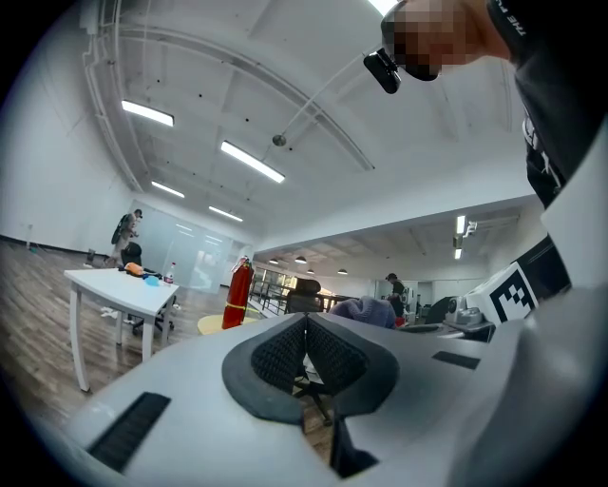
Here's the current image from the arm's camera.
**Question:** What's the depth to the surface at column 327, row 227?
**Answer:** 10.2 feet.

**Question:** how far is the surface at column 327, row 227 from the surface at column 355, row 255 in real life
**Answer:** 13.6 feet.

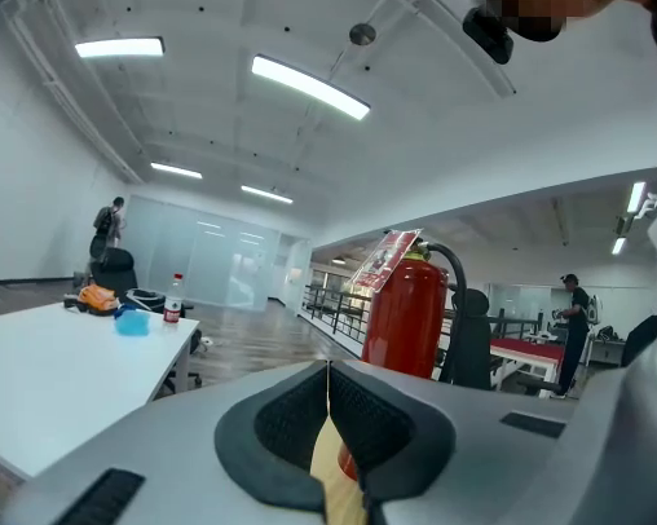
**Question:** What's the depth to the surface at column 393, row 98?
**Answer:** 7.3 feet.

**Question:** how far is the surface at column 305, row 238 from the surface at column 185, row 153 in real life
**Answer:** 13.6 feet.

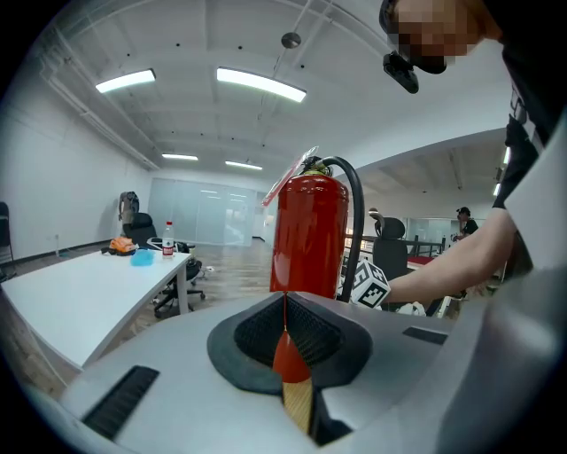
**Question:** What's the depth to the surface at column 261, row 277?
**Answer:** 8.3 feet.

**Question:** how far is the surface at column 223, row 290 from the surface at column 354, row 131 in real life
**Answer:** 11.9 feet.

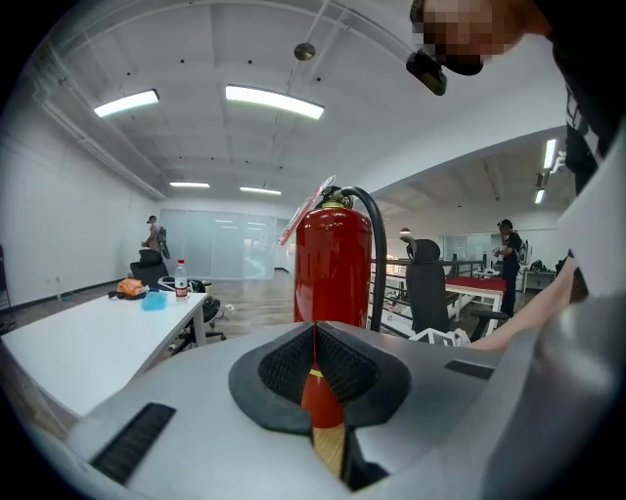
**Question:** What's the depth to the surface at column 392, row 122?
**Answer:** 6.1 feet.

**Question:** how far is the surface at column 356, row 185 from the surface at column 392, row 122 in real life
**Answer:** 4.5 feet.

